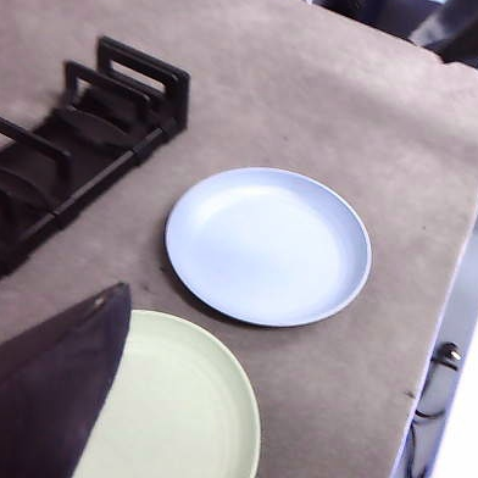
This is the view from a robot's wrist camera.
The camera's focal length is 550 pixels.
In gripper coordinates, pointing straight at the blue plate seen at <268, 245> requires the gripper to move down.
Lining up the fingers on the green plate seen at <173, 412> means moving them 0.11 m to the left and 0.23 m down.
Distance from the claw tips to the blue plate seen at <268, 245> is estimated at 0.43 m.
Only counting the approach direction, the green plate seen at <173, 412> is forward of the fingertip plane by 0.22 m.
